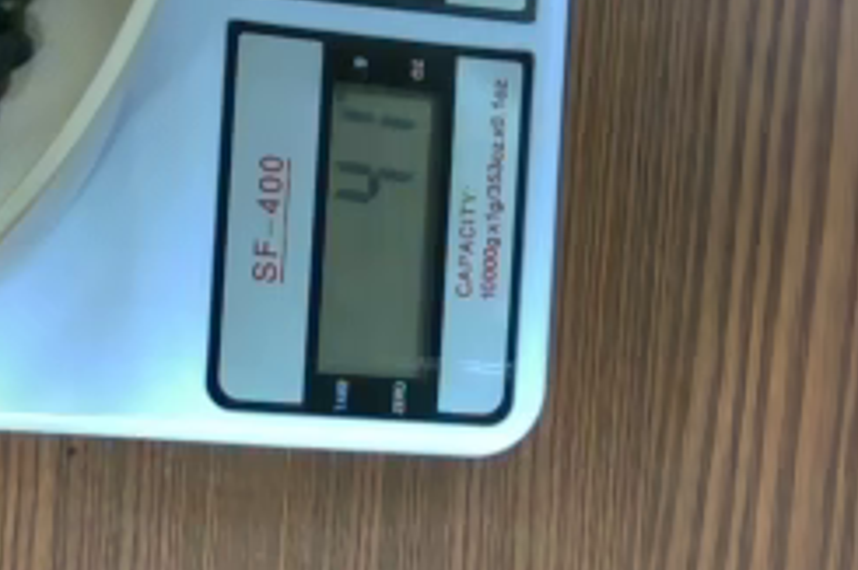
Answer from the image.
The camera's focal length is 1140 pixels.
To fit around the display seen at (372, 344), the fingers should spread 0.019 m.
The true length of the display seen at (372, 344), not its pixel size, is 0.051 m.
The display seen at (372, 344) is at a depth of 0.203 m.
